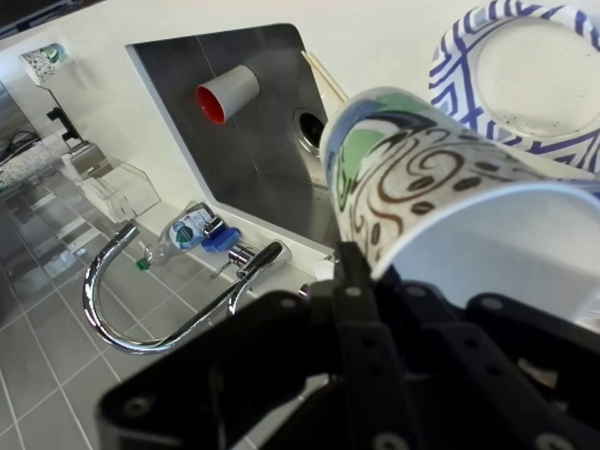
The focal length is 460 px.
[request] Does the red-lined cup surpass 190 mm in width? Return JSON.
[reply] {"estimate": false}
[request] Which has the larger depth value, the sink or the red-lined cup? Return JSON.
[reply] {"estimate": "sink"}
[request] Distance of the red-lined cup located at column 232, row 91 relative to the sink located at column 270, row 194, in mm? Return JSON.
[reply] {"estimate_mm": 292}
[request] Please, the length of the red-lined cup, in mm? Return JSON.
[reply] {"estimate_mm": 135}
